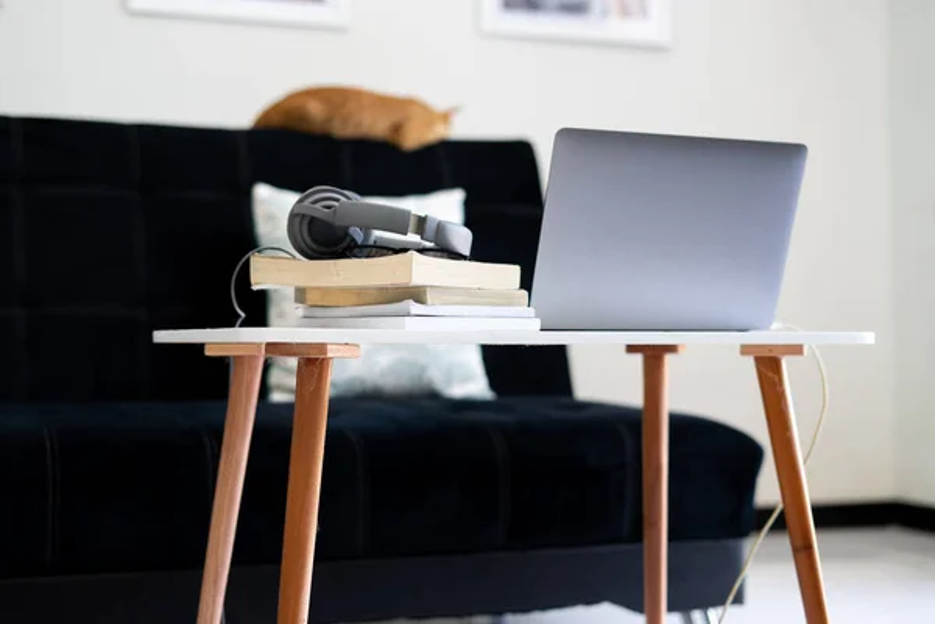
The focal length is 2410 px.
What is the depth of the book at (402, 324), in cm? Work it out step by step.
Edge pixels: (294, 324), (538, 323)
Physical span ≈ 27.0 cm
Apparent span = √((538 - 294)² + (324 - 323)²) = 244 px
Distance from the camera = focal length · physical span / apparent span = 2410 · 27.0 / 244 = 266.7 cm
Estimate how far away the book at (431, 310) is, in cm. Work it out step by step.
Edge pixels: (300, 309), (534, 310)
Physical span ≈ 26.1 cm
Apparent span = √((534 - 300)² + (310 - 309)²) = 234 px
Distance from the camera = focal length · physical span / apparent span = 2410 · 26.1 / 234 = 268.8 cm
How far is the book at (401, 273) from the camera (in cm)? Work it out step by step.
Edge pixels: (249, 270), (520, 270)
Physical span ≈ 30.4 cm
Apparent span = 520 - 249 = 271 px
Distance from the camera = focal length · physical span / apparent span = 2410 · 30.4 / 271 = 270.3 cm
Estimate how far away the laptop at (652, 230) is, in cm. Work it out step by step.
Edge pixels: (541, 228), (793, 228)
Physical span ≈ 29.5 cm
Apparent span = 793 - 541 = 252 px
Distance from the camera = focal length · physical span / apparent span = 2410 · 29.5 / 252 = 282.1 cm
